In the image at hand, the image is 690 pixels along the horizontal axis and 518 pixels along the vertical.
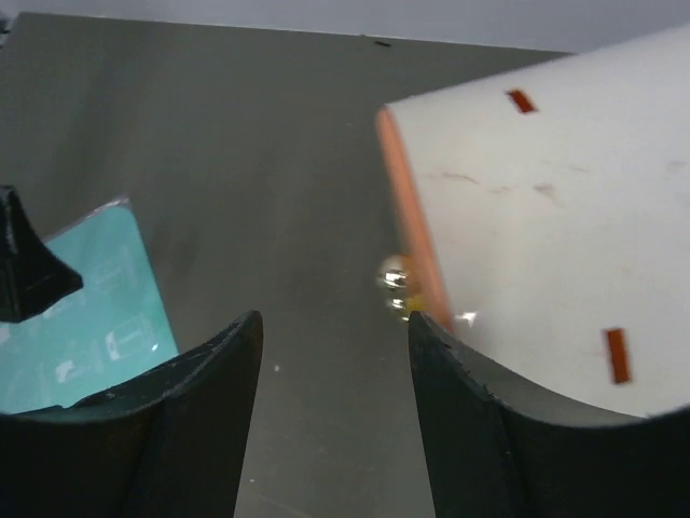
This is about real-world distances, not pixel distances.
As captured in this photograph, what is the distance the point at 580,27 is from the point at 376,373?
0.405 m

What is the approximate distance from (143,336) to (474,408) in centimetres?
45.3

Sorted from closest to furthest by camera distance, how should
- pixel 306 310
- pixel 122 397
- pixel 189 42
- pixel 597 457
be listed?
pixel 597 457 < pixel 122 397 < pixel 306 310 < pixel 189 42

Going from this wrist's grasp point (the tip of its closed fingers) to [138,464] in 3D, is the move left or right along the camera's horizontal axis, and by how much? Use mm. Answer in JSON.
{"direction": "left", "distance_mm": 25}

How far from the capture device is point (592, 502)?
0.048m

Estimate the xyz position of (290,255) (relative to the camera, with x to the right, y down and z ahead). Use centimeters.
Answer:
(-5.8, -0.8, 45.7)

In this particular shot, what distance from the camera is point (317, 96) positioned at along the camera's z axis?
511mm

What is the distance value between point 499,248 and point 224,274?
1.160 ft

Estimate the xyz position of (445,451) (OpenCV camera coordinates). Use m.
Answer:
(0.024, 0.044, 0.098)

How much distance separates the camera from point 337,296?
43.6 centimetres

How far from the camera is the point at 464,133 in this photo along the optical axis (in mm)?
191

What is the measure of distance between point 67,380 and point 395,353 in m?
0.358

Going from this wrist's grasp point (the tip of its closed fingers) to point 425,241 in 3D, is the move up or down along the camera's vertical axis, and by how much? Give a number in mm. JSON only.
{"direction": "up", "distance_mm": 29}

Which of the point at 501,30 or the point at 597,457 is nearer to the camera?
the point at 597,457

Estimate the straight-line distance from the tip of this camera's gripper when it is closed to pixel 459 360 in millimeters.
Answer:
59

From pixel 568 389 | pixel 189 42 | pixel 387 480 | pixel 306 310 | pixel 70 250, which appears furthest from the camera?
pixel 189 42

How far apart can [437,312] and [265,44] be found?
1.662 ft

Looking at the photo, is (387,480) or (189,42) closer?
(387,480)

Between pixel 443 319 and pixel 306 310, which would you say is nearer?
pixel 443 319

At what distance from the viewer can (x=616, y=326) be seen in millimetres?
158

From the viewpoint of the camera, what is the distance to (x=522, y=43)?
46.0 centimetres

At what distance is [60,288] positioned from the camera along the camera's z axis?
0.360 m

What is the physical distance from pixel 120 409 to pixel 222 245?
0.423m

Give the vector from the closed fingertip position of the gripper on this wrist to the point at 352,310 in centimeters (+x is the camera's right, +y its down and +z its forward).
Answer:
(1.1, 2.8, 28.1)

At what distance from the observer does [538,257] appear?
6.47 inches

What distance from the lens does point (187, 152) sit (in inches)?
20.46

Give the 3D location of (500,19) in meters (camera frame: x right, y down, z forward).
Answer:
(0.165, -0.257, 0.442)
